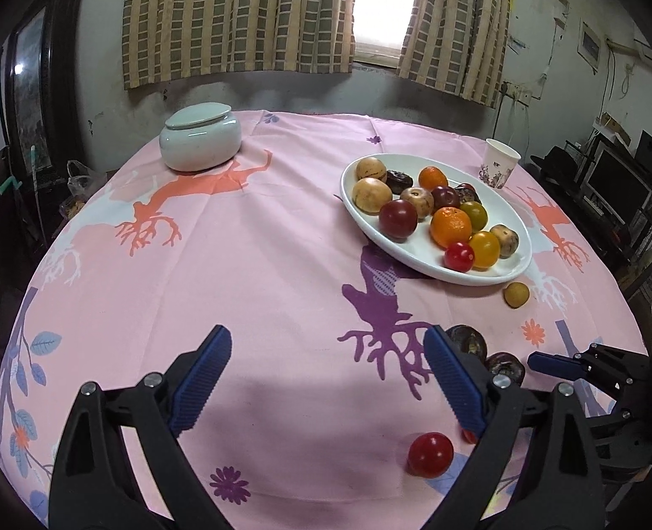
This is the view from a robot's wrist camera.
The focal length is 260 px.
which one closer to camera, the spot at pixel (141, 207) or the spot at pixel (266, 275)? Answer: the spot at pixel (266, 275)
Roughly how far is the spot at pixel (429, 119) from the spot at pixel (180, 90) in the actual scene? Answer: 106.1 centimeters
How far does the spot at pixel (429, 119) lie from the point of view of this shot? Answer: 92.7 centimeters
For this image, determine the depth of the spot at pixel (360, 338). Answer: 19.1 centimeters
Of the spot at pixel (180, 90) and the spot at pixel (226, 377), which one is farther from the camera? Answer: the spot at pixel (180, 90)
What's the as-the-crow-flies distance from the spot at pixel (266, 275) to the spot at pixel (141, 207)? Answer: 20.9 centimeters
